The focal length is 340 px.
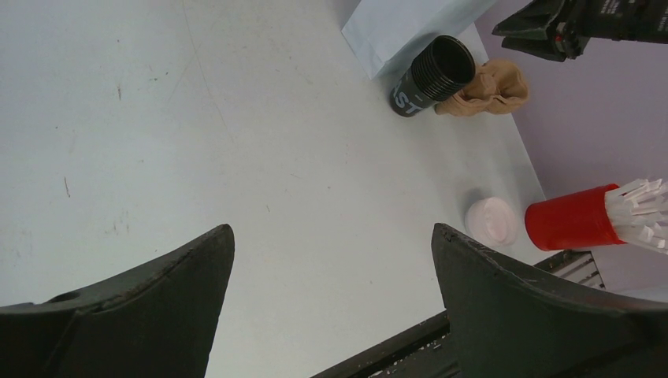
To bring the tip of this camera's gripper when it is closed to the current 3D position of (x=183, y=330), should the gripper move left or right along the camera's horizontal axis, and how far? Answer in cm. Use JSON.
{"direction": "left", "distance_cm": 4.3}

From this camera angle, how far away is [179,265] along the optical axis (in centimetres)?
9.8

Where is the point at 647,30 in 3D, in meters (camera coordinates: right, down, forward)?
(0.337, -0.173, 0.364)

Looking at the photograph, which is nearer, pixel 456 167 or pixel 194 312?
pixel 194 312

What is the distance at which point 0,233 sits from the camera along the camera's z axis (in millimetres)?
360

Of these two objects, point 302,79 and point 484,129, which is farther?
point 484,129

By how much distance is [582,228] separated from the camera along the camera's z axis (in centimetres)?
61.5

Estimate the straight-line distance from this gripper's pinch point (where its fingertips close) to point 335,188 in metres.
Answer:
0.396

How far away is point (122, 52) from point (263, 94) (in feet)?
0.651

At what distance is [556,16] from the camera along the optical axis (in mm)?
405

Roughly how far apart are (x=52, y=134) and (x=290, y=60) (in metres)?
0.351

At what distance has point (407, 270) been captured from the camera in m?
0.560

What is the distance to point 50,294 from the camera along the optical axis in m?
0.363

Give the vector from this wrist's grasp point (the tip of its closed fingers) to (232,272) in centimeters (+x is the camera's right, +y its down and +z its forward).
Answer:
(-13.4, 9.1, 29.7)

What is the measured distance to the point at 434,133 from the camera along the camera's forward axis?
67.2 cm

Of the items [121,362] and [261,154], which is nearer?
[121,362]

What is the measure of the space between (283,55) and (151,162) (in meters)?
0.279

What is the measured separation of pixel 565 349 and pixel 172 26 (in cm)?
59.6

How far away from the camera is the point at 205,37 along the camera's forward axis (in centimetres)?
52.2

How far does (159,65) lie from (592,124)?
0.837 metres

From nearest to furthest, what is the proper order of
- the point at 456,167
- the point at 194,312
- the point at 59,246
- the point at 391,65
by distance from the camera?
the point at 194,312 → the point at 59,246 → the point at 391,65 → the point at 456,167

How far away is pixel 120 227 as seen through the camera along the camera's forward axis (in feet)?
1.335

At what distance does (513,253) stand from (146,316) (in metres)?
0.723

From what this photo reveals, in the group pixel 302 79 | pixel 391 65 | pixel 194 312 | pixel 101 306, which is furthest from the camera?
pixel 391 65

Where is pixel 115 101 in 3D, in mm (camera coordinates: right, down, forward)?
(-291, -118, 442)

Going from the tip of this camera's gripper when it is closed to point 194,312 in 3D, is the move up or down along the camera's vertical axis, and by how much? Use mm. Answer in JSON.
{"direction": "down", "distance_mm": 21}

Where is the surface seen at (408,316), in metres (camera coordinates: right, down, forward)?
(0.116, 0.202, 0.538)
